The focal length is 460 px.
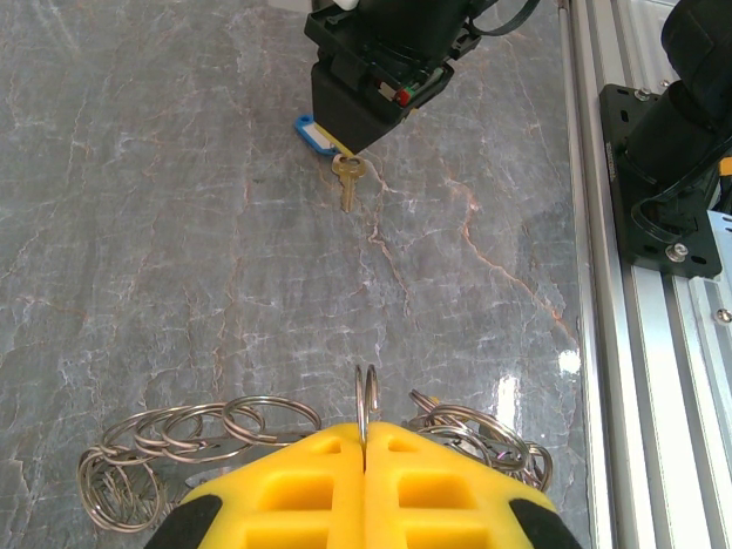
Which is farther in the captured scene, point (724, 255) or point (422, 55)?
point (724, 255)

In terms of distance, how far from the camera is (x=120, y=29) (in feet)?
1.279

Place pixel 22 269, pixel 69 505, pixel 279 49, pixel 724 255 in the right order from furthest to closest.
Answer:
pixel 279 49, pixel 724 255, pixel 22 269, pixel 69 505

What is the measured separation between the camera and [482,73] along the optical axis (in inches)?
16.76

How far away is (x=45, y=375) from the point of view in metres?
0.236

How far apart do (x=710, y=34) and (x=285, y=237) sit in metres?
0.281

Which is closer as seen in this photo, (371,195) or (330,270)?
(330,270)

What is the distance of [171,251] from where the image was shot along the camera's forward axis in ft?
0.933

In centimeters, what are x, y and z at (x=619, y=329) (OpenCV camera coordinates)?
(16.5, 3.5, 30.0)

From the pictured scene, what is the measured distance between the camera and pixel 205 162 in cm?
32.5

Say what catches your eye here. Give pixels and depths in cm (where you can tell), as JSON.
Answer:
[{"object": "worktop", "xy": [223, 228], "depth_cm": 29.9}, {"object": "keyring", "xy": [365, 395]}]

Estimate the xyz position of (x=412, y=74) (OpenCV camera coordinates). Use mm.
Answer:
(24, -104, 240)

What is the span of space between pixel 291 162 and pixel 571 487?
0.270 metres

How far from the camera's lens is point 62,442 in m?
0.221

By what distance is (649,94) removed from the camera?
16.56 inches

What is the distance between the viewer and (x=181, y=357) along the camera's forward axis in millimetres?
251

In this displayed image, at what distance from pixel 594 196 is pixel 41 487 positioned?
393 mm

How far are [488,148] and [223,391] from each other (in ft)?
0.890
